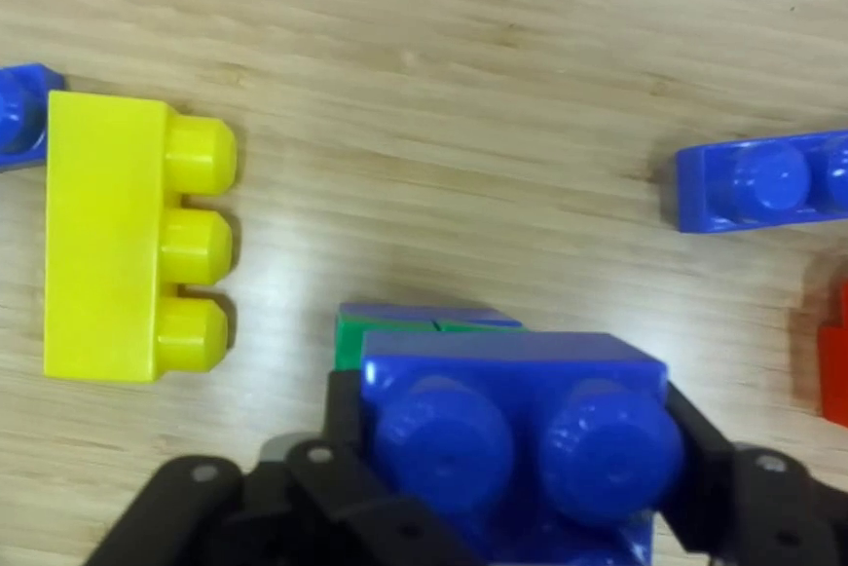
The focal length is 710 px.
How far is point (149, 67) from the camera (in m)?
0.265
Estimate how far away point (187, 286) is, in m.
0.275
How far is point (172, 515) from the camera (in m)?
0.102
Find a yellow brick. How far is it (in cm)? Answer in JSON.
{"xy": [136, 154], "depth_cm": 24.0}
